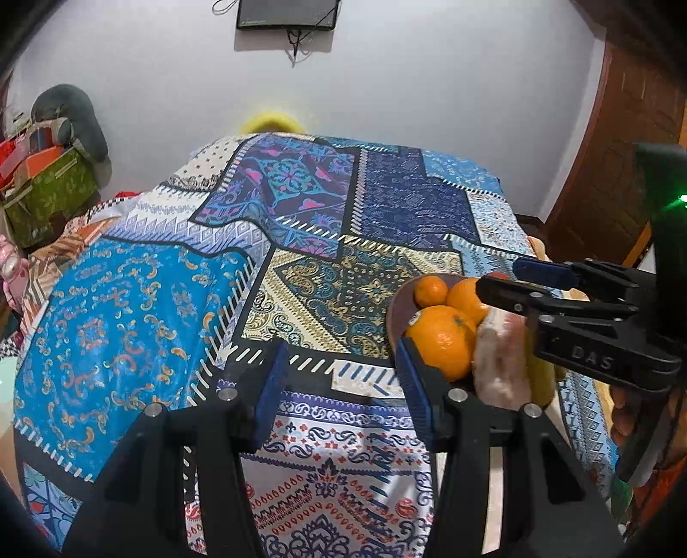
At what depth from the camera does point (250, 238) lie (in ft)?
0.818

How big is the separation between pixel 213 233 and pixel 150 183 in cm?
120.7

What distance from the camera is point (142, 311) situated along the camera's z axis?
0.170 metres

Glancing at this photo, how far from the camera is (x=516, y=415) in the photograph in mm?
62

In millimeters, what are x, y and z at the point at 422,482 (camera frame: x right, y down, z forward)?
(55, 143, 136)

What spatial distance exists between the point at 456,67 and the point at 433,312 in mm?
1360

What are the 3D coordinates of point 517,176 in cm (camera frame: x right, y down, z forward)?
(120.6, -69.7, 145.0)

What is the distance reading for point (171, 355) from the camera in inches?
6.54

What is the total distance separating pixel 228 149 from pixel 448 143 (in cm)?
125.7

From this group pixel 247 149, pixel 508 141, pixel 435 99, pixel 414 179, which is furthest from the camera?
pixel 508 141

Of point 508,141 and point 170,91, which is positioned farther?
point 508,141

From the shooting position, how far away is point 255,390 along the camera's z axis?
0.076 meters

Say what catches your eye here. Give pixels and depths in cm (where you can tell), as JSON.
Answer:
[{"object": "patterned cloth", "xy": [301, 206], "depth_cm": 33.8}, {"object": "small orange", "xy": [430, 291], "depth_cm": 24.2}, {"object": "wooden door", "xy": [618, 163]}]

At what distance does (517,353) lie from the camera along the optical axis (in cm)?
15.3

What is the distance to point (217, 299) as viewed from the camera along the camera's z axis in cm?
19.5

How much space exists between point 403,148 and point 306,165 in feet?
0.763

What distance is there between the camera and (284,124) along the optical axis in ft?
3.295

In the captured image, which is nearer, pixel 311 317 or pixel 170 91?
pixel 311 317
